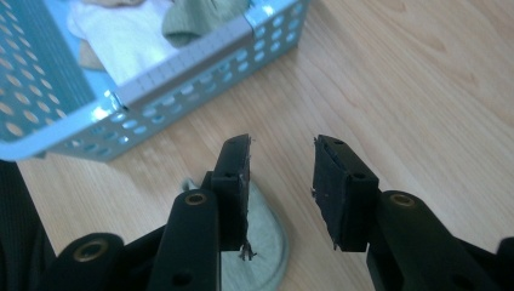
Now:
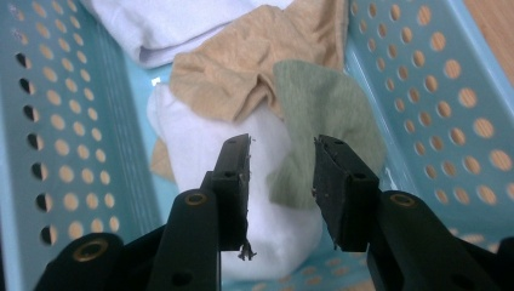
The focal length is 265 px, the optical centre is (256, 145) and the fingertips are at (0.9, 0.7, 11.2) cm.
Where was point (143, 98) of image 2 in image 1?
[60, 12]
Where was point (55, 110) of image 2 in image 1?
out of view
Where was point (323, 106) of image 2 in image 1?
out of view
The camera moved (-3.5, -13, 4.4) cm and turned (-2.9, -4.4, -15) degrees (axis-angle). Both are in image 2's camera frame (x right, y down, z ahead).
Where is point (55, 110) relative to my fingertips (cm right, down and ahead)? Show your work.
Match in image 1: out of view, so can't triangulate
Depth ≈ 14.5 cm
Right of the camera ≈ -11.2 cm
Down from the camera ≈ -1.9 cm
From the fingertips = (right, down, depth) - fingertips = (-11.2, -1.9, 14.5) - (0.9, 0.7, 11.2) = (-12.1, -2.6, 3.3) cm
Between the fingers? no
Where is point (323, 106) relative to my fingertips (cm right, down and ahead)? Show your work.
Match in image 1: out of view, so can't triangulate
Depth ≈ 14.3 cm
Right of the camera = (x - centre x) · depth / focal length = (323 - 256) · 14.3 / 265 = 3.6 cm
Down from the camera = (y - centre y) · depth / focal length = (106 - 145) · 14.3 / 265 = -2.1 cm
From the fingertips = (right, down, depth) - fingertips = (3.6, -2.1, 14.3) - (0.9, 0.7, 11.2) = (2.7, -2.8, 3.1) cm
Between the fingers? no
